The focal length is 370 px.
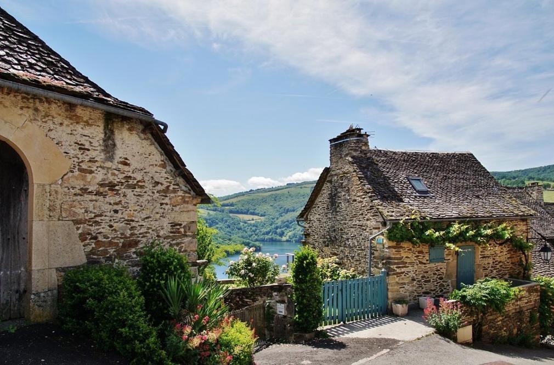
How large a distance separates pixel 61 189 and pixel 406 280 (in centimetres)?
1000

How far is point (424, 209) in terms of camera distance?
12367mm

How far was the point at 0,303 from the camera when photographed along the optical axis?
18.1 feet

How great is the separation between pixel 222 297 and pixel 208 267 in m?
9.84

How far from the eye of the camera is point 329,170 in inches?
580

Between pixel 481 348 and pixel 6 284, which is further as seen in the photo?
pixel 481 348

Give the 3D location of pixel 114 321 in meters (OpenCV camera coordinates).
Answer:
(-2.23, 1.90, 5.01)

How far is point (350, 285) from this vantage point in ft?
34.8

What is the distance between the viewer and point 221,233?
46.1m

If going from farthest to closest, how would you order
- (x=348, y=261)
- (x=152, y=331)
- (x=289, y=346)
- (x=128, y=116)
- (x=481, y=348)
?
(x=348, y=261), (x=481, y=348), (x=289, y=346), (x=128, y=116), (x=152, y=331)

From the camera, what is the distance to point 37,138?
5.65 metres

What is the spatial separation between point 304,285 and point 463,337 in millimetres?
4823

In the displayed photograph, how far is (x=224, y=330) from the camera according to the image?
238 inches

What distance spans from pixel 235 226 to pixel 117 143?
55.1 m

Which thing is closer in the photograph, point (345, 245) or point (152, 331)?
point (152, 331)

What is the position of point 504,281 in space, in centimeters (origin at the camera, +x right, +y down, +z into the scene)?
(733, 320, 1179)

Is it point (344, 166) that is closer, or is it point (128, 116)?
point (128, 116)

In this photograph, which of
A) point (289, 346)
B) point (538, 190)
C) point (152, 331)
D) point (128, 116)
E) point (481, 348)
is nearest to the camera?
point (152, 331)

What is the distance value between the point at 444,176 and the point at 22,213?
14.3 meters

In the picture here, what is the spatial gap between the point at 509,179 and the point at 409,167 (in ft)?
200

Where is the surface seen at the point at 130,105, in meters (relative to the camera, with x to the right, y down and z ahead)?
(-2.64, -1.39, 6.60)

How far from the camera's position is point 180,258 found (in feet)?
21.3

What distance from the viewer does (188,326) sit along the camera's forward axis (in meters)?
5.58
